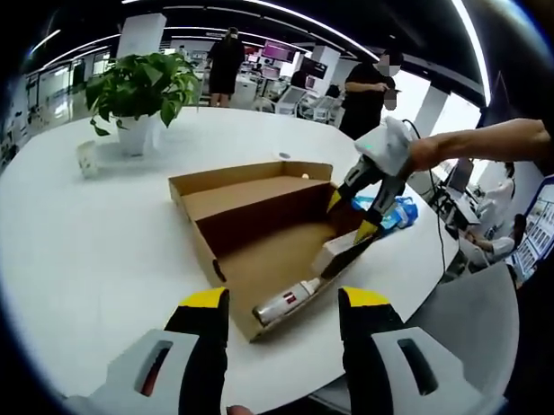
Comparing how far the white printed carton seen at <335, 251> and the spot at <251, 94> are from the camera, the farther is the spot at <251, 94>.
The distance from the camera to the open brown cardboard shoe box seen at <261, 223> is 327 millimeters.
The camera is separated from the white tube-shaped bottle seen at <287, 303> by 234 millimeters.
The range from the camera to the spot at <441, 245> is 501 millimeters.
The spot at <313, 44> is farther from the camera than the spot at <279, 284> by 4621 millimeters.
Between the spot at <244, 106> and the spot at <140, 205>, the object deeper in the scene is the spot at <244, 106>.
